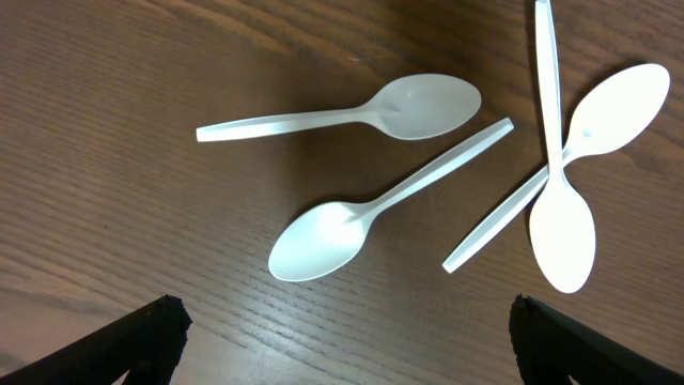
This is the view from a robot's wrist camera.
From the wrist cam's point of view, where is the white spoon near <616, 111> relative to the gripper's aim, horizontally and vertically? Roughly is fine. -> In its own frame, the gripper should go toward the white spoon near <616, 111> by 161 millimetres right and 26 millimetres up.
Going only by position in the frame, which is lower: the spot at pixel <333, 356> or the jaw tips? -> The spot at pixel <333, 356> is lower in the frame.
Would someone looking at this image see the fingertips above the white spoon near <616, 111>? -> No.
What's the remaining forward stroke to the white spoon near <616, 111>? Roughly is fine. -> For the fingertips to be even with the white spoon near <616, 111>, the arm must advance 133 millimetres.
